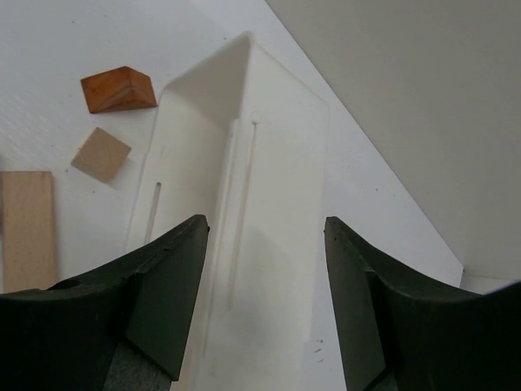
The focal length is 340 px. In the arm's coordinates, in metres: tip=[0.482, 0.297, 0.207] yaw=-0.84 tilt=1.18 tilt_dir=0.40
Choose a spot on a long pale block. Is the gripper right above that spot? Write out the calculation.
Long pale block: at (28, 191)
Spot straight below the gripper: (139, 233)
Error right in the image ≈ -0.084 m
Error up in the image ≈ 0.028 m
Image right, in the arm's axes = (cos(yaw), sin(yaw)) = (cos(-0.84), sin(-0.84)) = (0.667, -0.745)
Image up, in the arm's axes = (-sin(yaw), cos(yaw)) = (0.745, 0.667)
Move = error right × image right + error up × image up = -0.084 × (0.667, -0.745) + 0.028 × (0.745, 0.667) = (-0.035, 0.081) m
Target = tip + move = (0.482, 0.297) + (-0.035, 0.081) = (0.447, 0.378) m
Distance to move = √((-0.035)² + 0.081²) = 0.088 m
Lined up (within 0.02 m)? 0.088 ≥ 0.02, so no
